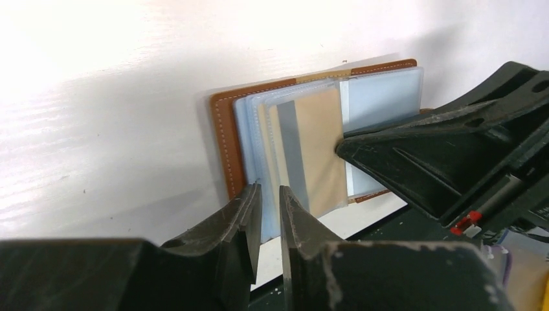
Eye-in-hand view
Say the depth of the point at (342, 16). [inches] Depth: 7.3 in.
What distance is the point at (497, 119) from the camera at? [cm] Somewhere near 14.8 cm.
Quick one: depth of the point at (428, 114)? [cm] Estimated at 18.7 cm.
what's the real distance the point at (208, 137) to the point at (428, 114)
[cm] About 14.4 cm apart.
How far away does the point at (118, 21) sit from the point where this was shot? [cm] About 12.5 cm.
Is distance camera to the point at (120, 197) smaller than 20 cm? Yes
